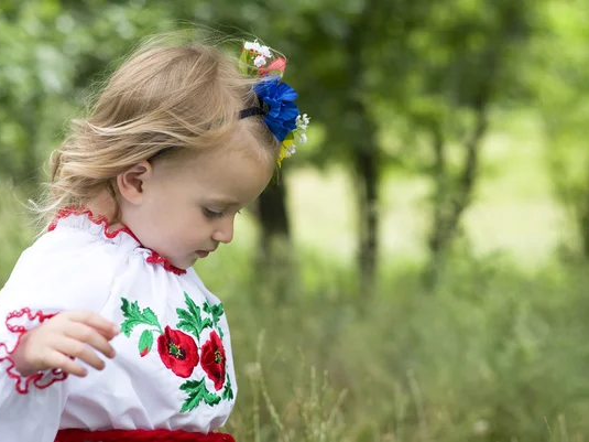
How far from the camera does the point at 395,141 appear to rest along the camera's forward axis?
28.1 ft

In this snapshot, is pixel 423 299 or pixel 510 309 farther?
pixel 423 299

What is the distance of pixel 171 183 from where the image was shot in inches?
68.7

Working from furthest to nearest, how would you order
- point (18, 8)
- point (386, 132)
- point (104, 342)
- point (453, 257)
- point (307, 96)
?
1. point (386, 132)
2. point (307, 96)
3. point (453, 257)
4. point (18, 8)
5. point (104, 342)

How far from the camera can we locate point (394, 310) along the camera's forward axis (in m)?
5.29

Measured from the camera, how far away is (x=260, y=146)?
1.81 m

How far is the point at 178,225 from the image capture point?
1736 millimetres

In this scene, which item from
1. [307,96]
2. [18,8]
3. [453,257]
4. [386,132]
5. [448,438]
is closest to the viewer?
[448,438]

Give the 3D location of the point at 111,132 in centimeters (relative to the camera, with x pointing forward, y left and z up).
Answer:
(177, 37, 18)

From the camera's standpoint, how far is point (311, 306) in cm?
526

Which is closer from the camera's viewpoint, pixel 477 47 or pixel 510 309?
pixel 510 309

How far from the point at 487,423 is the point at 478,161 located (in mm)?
5839

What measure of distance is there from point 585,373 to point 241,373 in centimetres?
155

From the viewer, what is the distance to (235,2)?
4735 millimetres

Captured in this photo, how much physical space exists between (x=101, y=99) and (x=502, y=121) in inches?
293

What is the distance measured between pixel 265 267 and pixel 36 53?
8.10 feet

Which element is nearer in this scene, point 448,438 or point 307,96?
point 448,438

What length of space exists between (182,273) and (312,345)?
9.01ft

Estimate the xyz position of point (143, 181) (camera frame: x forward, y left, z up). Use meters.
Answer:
(1.76, 0.30, 0.08)

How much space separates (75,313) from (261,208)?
5.66 meters

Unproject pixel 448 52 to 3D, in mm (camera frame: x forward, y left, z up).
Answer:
(7806, -1381, 1509)

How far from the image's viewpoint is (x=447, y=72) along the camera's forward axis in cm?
742

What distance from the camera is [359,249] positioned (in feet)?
26.4
